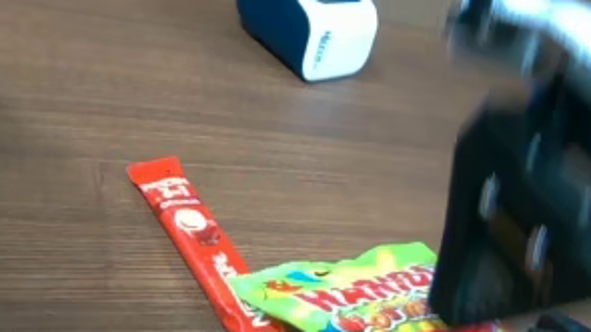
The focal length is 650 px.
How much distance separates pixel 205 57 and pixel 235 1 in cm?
13.3

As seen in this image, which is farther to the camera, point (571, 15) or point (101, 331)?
point (101, 331)

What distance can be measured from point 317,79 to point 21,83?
0.249 m

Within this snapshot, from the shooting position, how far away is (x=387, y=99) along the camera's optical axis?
58.4 cm

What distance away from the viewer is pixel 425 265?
376 mm

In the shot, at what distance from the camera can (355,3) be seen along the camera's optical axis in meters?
0.552

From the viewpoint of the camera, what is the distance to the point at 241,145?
0.443 metres

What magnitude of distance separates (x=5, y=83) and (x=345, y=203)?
23.5cm

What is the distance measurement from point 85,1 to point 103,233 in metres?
0.268

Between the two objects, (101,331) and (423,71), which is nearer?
(101,331)

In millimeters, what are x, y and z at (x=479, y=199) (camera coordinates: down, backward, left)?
(10, -219, -57)

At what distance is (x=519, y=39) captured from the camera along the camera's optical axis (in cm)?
25.3

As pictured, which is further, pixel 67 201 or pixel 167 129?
pixel 167 129

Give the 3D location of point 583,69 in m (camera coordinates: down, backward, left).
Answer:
(-0.031, -0.216, -0.089)

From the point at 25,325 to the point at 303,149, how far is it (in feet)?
0.800

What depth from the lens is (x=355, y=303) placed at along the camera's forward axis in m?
0.323

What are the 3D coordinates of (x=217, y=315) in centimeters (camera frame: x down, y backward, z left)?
(7.2, -32.0, 3.9)

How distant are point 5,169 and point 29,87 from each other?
0.276 ft

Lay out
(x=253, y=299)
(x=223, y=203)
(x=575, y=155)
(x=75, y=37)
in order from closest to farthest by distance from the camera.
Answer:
(x=575, y=155) < (x=253, y=299) < (x=223, y=203) < (x=75, y=37)

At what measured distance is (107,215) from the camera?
0.343 m

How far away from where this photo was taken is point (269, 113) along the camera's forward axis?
1.611 ft

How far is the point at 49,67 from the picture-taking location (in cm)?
42.9

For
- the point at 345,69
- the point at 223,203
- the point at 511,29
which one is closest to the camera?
the point at 511,29
